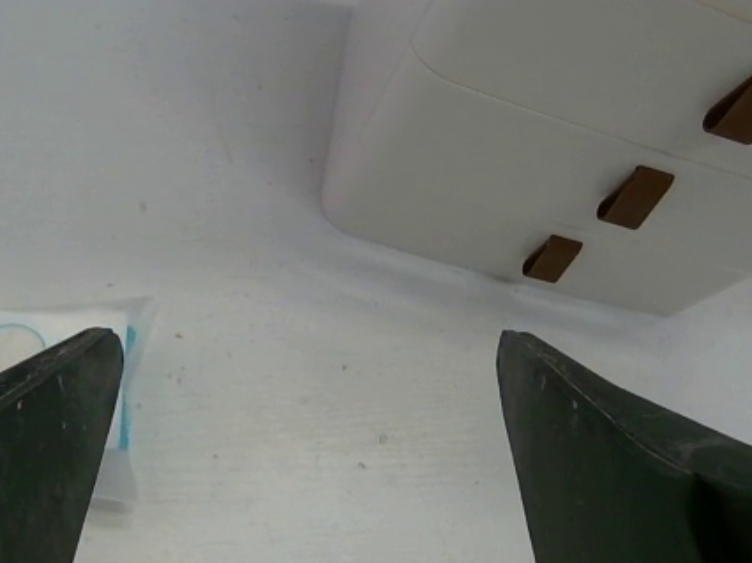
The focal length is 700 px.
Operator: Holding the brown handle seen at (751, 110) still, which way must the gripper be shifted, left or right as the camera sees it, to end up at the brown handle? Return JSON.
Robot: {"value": "right"}
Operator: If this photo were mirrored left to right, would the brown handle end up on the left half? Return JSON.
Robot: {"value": "yes"}
